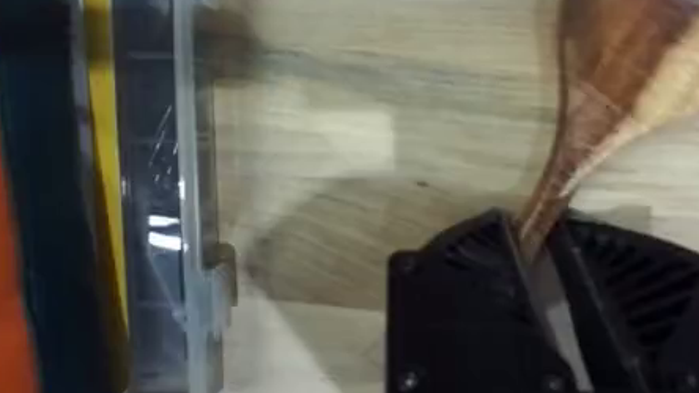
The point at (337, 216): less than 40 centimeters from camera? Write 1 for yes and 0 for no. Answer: 1
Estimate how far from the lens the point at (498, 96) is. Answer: I'd estimate 20.0 centimeters.
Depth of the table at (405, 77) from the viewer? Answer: The camera is 20.1 centimeters from the table at (405, 77).
